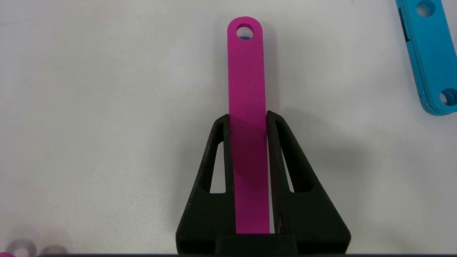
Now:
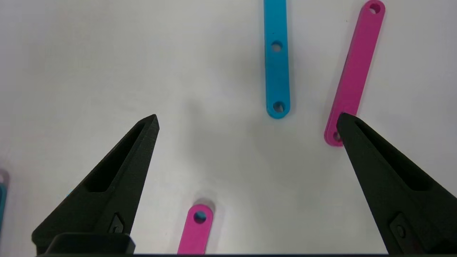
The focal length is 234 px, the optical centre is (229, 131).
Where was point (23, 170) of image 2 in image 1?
[85, 243]
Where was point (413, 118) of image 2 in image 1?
out of view
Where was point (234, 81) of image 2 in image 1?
[365, 70]
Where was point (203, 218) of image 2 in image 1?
out of view
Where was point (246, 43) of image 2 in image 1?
[372, 12]
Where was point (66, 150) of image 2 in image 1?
[140, 206]
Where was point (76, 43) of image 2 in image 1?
[129, 53]
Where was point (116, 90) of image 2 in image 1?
[197, 110]
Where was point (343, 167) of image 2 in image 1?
out of view
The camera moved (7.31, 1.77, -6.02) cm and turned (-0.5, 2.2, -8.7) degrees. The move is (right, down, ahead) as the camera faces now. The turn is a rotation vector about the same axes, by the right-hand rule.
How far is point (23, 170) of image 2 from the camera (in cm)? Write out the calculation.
Match in image 1: (85, 243)
Lens distortion: small
Corrected for the turn = (85, 243) rotated by (0.5, -2.2, 8.7) degrees = (57, 219)
Parallax in y = 219 − 170 = 49 px
Pixels from centre = 219 − 131 = 88 px
Depth = (focal length × move down − pixels from centre × move ahead) ÷ parallax = (234 × 1.77 − 88 × (-6.02)) ÷ 49 = (414.18 − (-529.76)) ÷ 49 = 943.94 ÷ 49 = 19.3 cm
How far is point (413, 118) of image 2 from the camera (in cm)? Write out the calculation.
Match in image 1: out of view, so can't triangulate
Depth ≈ 18.9 cm
